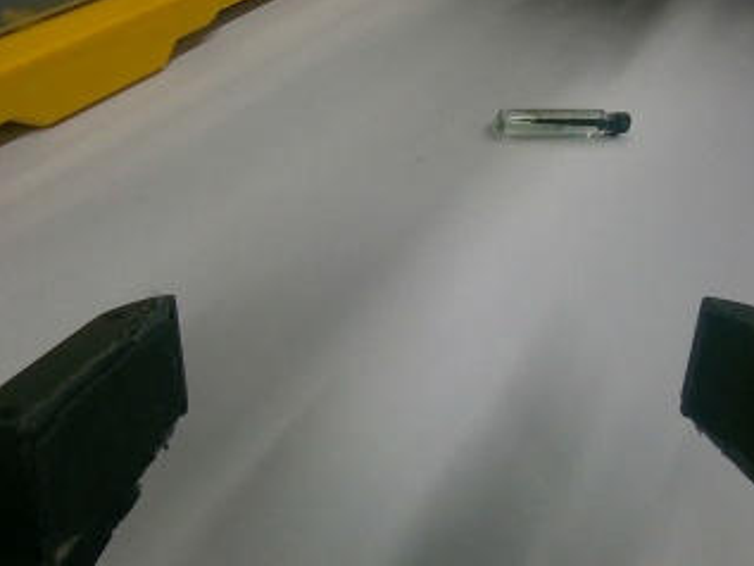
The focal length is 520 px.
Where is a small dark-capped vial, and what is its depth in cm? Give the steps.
Position in the image: (536, 122)
Opposite edges: (495, 123), (629, 123)
Size in the image = 629 - 495 = 134 px
Actual size ≈ 5.3 cm
Depth = focal length × actual size / size in the image = 520 × 5.3 / 134 = 20.6 cm
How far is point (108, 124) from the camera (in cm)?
17.9
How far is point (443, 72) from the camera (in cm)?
21.7
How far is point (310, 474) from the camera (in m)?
0.123
